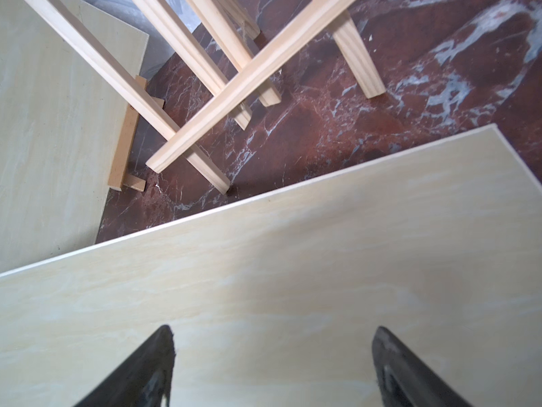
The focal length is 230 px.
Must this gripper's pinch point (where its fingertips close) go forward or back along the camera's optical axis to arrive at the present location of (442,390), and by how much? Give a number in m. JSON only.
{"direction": "back", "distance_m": 0.032}

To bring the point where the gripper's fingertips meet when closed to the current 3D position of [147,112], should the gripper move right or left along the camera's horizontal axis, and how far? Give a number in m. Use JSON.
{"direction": "left", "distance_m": 0.115}

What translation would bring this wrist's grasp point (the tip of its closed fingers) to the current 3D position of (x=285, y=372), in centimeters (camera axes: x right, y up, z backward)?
(0.9, -5.0, -5.2)

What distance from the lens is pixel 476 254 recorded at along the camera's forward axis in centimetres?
12.8

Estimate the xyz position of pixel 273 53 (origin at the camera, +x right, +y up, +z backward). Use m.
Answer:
(0.002, 0.096, -0.158)

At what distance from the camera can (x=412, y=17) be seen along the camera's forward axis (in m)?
0.20

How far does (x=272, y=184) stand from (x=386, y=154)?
4.39 inches

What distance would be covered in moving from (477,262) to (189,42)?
0.772ft

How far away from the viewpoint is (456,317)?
12.3cm

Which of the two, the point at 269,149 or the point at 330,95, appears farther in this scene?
the point at 269,149

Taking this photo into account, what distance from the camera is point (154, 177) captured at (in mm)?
405

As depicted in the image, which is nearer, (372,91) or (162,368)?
(162,368)

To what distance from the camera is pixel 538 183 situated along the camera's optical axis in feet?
0.42

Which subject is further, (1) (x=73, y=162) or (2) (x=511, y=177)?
(1) (x=73, y=162)

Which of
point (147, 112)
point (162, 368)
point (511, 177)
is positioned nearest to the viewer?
point (162, 368)

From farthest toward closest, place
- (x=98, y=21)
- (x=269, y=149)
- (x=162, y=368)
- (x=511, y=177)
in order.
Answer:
1. (x=98, y=21)
2. (x=269, y=149)
3. (x=511, y=177)
4. (x=162, y=368)

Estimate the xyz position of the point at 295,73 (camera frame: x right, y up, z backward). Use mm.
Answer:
(28, 138, -262)

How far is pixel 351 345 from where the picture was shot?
0.452 feet

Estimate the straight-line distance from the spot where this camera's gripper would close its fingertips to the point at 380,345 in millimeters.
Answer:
42

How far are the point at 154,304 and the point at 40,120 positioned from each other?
346 millimetres

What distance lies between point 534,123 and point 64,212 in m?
0.52

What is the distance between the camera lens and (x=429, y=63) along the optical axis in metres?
0.18

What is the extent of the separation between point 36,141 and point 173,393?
0.39m

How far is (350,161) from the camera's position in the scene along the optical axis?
19.9cm

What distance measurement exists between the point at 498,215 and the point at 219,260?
18.6 centimetres

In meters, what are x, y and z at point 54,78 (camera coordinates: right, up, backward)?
(-0.338, 0.181, -0.357)

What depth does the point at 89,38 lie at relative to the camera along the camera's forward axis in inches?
6.84
